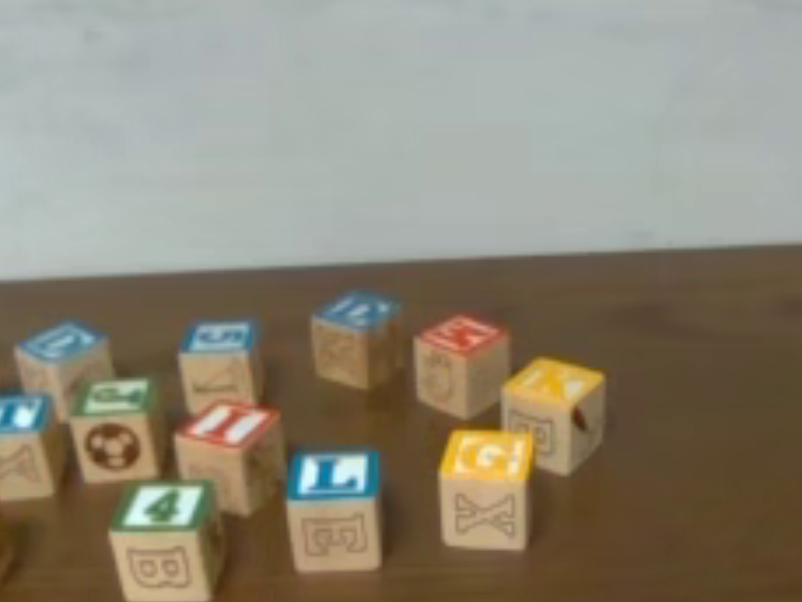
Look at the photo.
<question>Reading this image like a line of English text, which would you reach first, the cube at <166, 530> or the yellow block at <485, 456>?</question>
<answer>the cube</answer>
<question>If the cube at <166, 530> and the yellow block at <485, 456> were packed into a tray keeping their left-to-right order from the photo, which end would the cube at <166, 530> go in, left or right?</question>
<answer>left</answer>
